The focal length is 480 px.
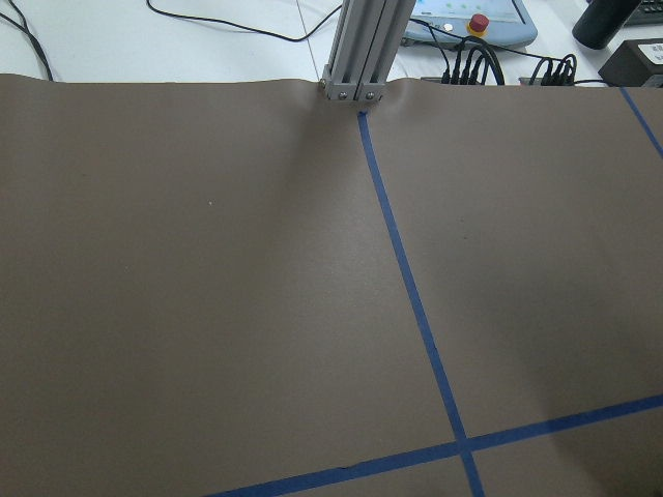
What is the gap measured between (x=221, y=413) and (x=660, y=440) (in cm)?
38.0

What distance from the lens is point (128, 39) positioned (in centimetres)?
67.3

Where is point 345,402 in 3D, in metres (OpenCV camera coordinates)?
(0.011, 0.121, 0.383)

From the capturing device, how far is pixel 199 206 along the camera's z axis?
0.443 meters

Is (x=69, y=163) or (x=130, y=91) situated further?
(x=130, y=91)

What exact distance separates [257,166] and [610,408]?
39.6 centimetres

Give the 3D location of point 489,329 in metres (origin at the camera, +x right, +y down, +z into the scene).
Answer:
(0.145, 0.073, 0.441)

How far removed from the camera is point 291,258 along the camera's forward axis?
1.429 ft

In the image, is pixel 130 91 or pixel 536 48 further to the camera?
pixel 536 48

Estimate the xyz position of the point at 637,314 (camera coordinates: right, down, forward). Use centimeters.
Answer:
(30.9, 6.4, 48.3)

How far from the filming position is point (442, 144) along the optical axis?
0.542 m

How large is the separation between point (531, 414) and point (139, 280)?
35.0cm

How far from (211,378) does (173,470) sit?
0.224 feet

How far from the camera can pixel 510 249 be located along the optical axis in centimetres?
49.1

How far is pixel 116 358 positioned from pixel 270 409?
123mm

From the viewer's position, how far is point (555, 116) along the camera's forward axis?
60.6 cm

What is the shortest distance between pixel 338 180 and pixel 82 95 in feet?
0.875

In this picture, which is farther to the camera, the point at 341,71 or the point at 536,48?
the point at 536,48

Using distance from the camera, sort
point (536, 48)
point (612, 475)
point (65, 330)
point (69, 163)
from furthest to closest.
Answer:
point (536, 48)
point (69, 163)
point (612, 475)
point (65, 330)

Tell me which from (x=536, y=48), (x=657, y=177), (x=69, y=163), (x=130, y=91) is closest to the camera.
(x=69, y=163)

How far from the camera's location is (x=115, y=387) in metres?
0.355

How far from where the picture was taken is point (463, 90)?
59.4cm

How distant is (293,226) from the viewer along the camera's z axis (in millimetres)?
452
